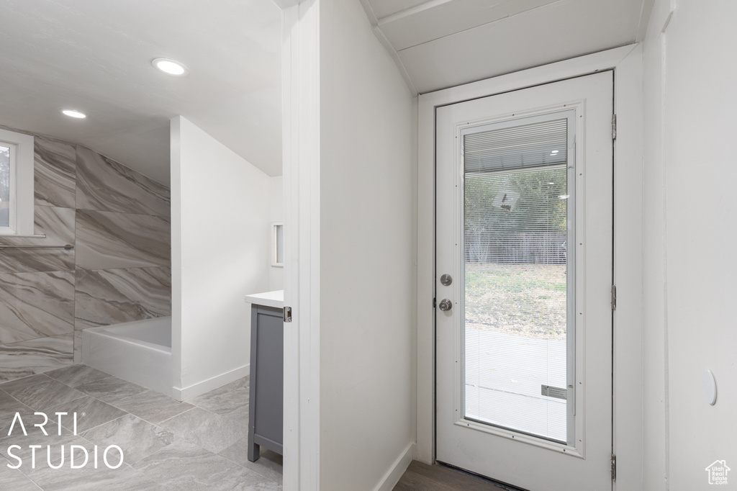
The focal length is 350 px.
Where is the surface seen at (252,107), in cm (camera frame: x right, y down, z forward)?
(-74, -88, 224)

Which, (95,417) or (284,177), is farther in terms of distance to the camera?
(95,417)

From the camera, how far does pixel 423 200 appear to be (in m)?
1.82

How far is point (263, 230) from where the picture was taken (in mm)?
3205

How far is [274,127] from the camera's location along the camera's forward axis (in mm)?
2414

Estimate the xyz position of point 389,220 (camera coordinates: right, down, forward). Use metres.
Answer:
(0.09, -0.11, 1.58)

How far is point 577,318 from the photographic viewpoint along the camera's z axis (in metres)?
1.49

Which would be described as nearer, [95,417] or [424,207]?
[424,207]

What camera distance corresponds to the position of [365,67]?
139 cm

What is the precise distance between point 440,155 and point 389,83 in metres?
0.44

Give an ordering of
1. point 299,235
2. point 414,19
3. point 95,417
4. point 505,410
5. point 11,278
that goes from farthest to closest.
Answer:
point 11,278 > point 95,417 > point 505,410 > point 414,19 > point 299,235

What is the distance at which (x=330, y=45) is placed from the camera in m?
1.17

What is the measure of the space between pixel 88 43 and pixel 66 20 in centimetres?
16

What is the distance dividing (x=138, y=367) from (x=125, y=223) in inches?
61.6

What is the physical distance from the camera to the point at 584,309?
148cm

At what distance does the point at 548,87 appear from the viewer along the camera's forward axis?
156 cm

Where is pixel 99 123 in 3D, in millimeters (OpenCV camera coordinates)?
(-2052, -931, 2660)

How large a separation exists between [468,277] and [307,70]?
1161mm

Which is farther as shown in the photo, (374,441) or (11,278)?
(11,278)

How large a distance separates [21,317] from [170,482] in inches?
92.5

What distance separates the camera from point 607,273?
1444 mm

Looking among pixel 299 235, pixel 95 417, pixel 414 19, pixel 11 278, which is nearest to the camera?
pixel 299 235

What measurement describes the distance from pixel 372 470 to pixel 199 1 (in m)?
2.01
